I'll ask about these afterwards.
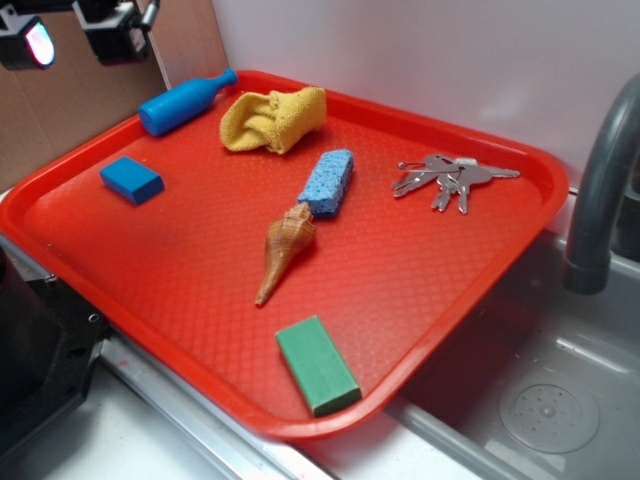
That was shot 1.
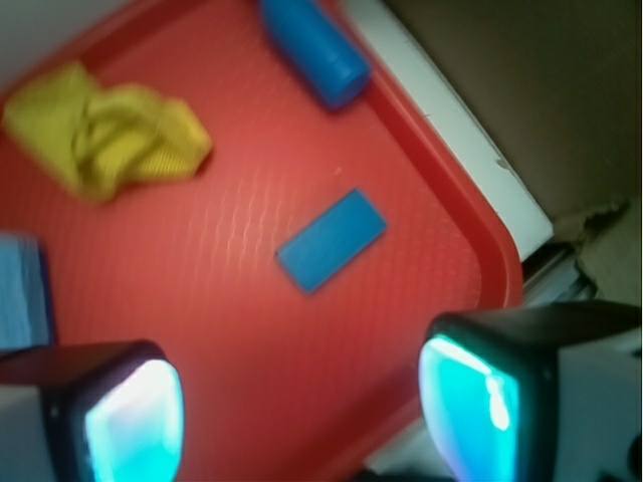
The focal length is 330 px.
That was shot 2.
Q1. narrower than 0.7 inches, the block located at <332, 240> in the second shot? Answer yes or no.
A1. no

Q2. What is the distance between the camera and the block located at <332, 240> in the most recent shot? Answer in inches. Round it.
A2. 7 inches

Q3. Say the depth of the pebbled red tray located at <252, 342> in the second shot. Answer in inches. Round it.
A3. 8 inches

